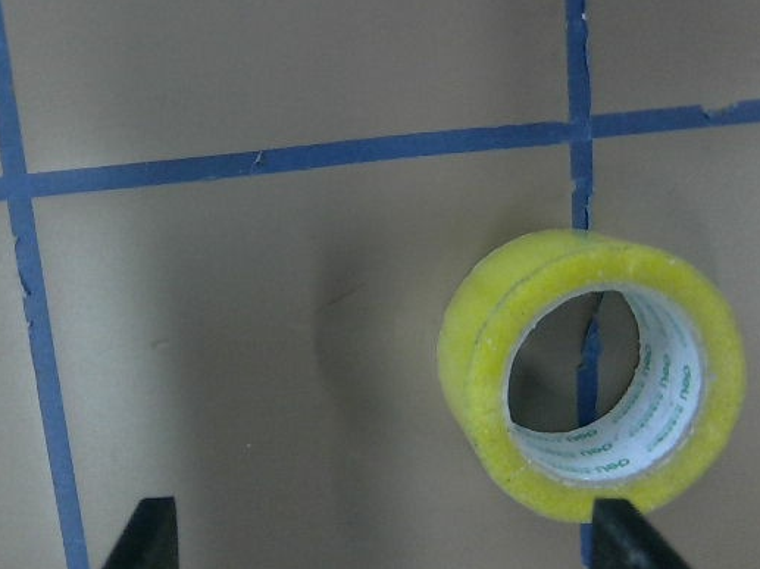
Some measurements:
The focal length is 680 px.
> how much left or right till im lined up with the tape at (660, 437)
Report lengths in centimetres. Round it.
right by 12 centimetres
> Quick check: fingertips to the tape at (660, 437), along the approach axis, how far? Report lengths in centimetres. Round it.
approx. 12 centimetres
